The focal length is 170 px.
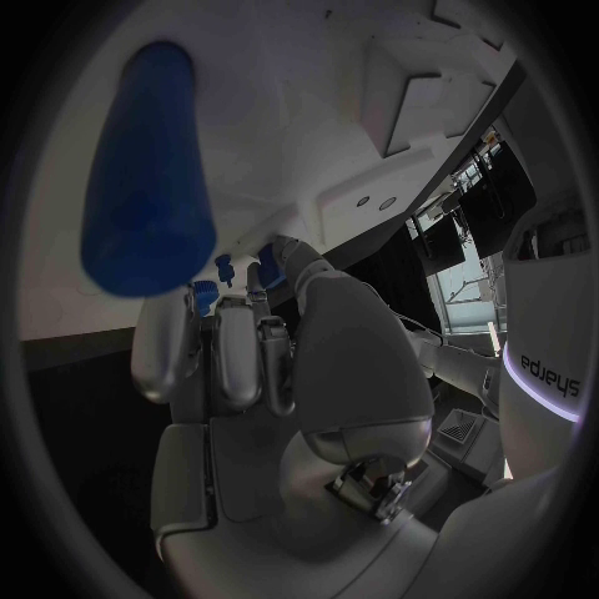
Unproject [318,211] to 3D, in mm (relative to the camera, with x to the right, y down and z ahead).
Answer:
(19, -58, 132)

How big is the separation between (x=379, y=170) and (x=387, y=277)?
1310 millimetres

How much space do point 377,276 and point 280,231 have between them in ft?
4.299

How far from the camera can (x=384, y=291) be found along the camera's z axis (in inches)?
48.14

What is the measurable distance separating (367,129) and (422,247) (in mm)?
1671

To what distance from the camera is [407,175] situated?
0.118 meters

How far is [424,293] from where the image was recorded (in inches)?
46.10

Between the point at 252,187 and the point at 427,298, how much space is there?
1554mm

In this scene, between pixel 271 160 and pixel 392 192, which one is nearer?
pixel 271 160

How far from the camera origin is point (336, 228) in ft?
0.592

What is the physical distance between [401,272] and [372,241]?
3.582 feet

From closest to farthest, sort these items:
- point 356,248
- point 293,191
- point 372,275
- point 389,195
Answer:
point 293,191 → point 389,195 → point 356,248 → point 372,275

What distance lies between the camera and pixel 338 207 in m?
0.131

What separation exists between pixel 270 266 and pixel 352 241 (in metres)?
0.216

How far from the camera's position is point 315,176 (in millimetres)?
94

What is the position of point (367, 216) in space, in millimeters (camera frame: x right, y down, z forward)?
(87, -80, 183)

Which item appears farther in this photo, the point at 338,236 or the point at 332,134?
the point at 338,236

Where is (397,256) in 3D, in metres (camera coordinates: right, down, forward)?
(0.865, -0.286, 1.260)

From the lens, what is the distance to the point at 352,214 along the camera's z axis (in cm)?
15.5

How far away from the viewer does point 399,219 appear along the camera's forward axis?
298 millimetres

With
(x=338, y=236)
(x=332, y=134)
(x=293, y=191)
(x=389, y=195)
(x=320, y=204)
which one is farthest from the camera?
(x=338, y=236)

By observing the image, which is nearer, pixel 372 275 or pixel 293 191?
pixel 293 191

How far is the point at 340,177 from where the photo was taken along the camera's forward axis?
105 mm
